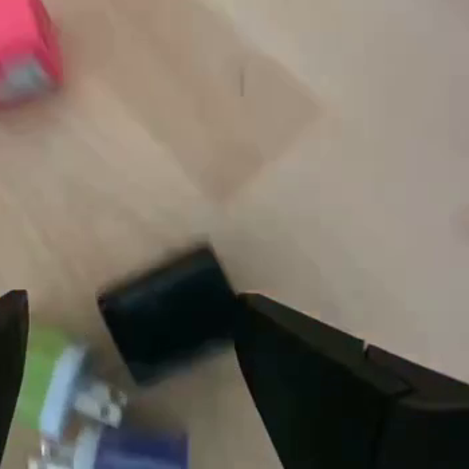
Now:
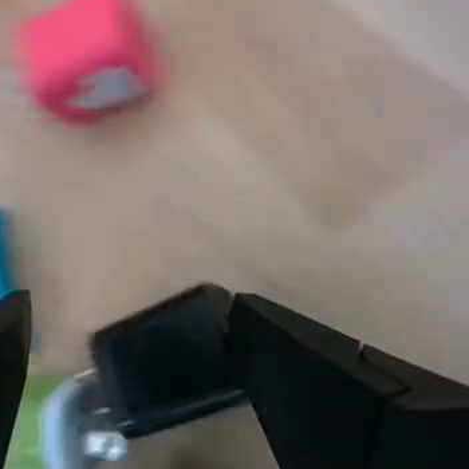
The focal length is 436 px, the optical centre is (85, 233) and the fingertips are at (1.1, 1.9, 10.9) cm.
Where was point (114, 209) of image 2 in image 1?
[33, 194]
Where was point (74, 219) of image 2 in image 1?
out of view
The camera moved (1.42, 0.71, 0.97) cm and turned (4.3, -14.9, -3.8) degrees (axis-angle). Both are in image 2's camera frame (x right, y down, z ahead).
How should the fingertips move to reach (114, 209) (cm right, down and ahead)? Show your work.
Match in image 1: (33, 194)
Lens distortion: small
Corrected for the turn = (33, 194) rotated by (-4.3, 14.9, 3.8) degrees = (149, 227)
Parallax in x = 149 - 114 = 35 px
Pixels from centre = 149 - 85 = 64 px
Depth = (focal length * move right - pixels from centre * move ahead) / parallax = (436 * 1.42 - 64 * 0.97) / 35 = (619.12 - 62.08) / 35 = 557.04 / 35 = 15.9 cm
Right of the camera = (x - centre x) * depth / focal length = (114 - 85) * 15.9 / 436 = 1.1 cm
Down from the camera = (y - centre y) * depth / focal length = (209 - 233) * 15.9 / 436 = -0.9 cm
From the fingertips = (right, down, depth) - fingertips = (1.1, -0.9, 15.9) - (1.1, 1.9, 10.9) = (0.0, -2.8, 5.0) cm
If I closed now, would that point be between the fingertips? no
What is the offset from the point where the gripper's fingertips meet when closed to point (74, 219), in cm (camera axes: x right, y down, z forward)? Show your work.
Match in image 1: out of view, so can't triangulate
Depth by eye ~ 17.7 cm
Right of the camera = (x - centre x) * depth / focal length = (74 - 85) * 17.7 / 436 = -0.4 cm
Down from the camera = (y - centre y) * depth / focal length = (219 - 233) * 17.7 / 436 = -0.6 cm
From the fingertips = (right, down, depth) - fingertips = (-0.4, -0.6, 17.7) - (1.1, 1.9, 10.9) = (-1.5, -2.5, 6.8) cm
If I closed now, would that point be between the fingertips? no
